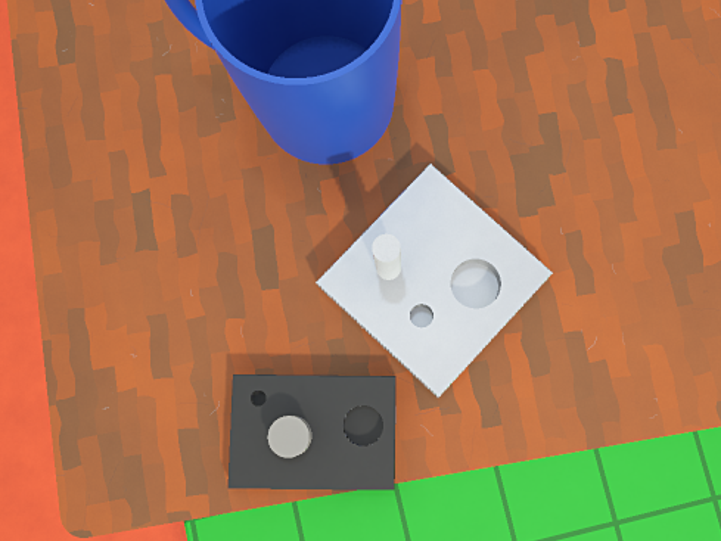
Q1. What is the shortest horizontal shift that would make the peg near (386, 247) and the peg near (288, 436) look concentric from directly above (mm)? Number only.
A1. 96

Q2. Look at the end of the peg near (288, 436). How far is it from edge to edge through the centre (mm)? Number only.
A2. 20

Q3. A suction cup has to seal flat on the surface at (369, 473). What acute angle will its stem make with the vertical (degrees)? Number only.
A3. 0

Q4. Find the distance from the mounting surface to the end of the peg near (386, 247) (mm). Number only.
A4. 46

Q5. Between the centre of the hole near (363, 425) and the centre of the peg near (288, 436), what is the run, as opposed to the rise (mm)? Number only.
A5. 36

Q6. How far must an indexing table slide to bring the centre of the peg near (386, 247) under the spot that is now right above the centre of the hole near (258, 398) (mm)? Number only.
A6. 92

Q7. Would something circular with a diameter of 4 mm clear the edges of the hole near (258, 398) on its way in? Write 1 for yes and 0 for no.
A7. 1

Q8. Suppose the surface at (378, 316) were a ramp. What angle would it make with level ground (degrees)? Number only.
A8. 0

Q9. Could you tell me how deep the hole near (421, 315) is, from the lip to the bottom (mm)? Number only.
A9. 11

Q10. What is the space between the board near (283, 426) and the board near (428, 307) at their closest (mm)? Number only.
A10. 7

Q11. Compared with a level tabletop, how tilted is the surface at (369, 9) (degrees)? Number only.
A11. 87

